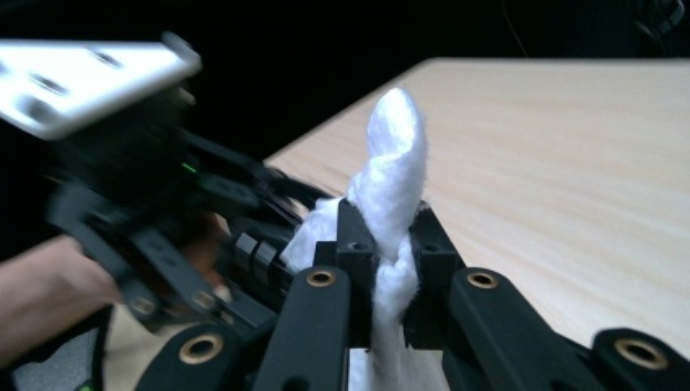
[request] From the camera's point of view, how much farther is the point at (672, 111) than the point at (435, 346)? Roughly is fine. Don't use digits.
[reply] two hundred twenty-five millimetres
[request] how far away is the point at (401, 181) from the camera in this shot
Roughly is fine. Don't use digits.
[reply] eighty-five millimetres
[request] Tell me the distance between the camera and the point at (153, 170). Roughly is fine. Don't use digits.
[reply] one hundred sixty-five millimetres
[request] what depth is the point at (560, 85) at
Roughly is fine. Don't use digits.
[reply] four hundred seven millimetres
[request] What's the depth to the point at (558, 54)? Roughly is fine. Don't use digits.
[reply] one thousand two hundred ninety-seven millimetres
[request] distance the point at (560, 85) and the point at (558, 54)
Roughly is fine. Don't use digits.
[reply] one thousand one hundred thirteen millimetres
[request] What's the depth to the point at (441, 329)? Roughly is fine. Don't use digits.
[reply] seventy-eight millimetres
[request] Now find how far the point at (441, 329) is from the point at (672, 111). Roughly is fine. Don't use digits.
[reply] three hundred sixty-two millimetres
